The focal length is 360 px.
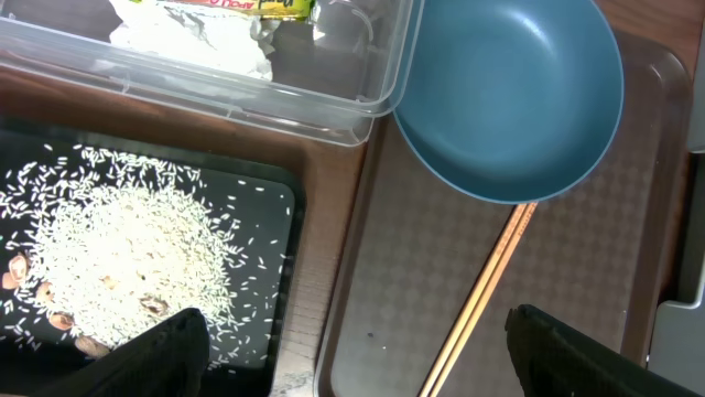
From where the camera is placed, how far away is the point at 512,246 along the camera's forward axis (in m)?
0.331

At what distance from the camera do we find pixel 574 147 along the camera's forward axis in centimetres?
31.1

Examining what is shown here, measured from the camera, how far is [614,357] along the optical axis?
0.065 metres

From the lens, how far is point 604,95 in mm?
302

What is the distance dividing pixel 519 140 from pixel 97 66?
0.363 meters

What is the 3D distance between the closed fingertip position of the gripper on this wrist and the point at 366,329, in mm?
232

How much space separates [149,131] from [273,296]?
173 millimetres

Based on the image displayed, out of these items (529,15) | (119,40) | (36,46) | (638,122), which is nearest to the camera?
(36,46)

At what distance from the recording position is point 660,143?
356 mm

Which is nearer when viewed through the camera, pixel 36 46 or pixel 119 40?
pixel 36 46

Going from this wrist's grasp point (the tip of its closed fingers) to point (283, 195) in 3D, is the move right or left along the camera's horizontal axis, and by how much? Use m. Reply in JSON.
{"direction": "left", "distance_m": 0.061}

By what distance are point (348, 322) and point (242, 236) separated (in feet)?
0.385

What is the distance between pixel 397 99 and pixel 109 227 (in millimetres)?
251

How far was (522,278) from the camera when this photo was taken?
0.332 m

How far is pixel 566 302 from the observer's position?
0.337 metres

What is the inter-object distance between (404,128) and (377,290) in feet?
0.463

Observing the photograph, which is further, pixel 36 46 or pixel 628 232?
pixel 628 232

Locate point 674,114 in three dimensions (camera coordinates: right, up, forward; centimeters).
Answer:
(32.3, 8.6, 35.8)

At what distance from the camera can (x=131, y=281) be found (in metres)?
0.289

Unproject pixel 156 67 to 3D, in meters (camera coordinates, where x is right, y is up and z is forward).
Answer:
(-0.122, 0.081, 0.219)

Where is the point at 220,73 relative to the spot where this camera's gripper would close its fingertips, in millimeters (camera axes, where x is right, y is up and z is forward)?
(-81, 110, 122)

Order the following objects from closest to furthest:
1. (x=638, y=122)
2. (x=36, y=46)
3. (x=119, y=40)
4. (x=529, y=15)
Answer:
(x=36, y=46) < (x=119, y=40) < (x=529, y=15) < (x=638, y=122)

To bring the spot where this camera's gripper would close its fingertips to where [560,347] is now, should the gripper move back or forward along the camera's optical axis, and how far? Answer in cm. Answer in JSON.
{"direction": "back", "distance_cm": 2.2}

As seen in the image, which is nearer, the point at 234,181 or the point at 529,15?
the point at 234,181

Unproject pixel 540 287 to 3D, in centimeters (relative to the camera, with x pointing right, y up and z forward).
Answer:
(17.4, -8.3, 33.4)

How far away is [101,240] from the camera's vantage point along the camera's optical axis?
0.288m
